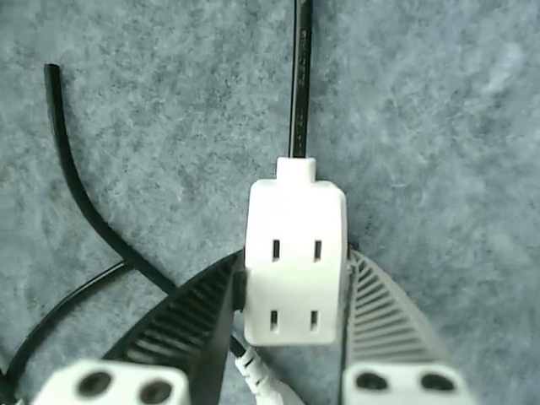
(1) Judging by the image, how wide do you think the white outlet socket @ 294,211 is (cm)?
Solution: 3.0 cm
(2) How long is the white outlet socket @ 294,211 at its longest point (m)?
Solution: 0.057 m
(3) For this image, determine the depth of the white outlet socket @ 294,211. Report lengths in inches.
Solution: 4.4 in
